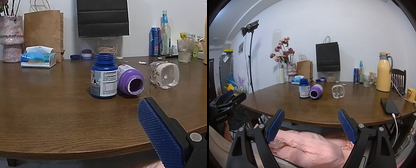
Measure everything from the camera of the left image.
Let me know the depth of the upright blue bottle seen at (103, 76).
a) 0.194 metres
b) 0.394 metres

b)

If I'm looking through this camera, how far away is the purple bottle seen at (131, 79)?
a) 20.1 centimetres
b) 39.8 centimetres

b)

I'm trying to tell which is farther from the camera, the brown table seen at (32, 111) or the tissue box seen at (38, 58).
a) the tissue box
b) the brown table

a)

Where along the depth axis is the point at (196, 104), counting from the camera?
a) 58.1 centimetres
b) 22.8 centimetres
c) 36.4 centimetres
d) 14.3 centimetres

c)

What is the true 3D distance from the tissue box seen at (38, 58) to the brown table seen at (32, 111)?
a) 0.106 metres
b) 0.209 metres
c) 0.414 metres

c)

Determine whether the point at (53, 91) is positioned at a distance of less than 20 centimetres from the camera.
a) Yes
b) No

b)

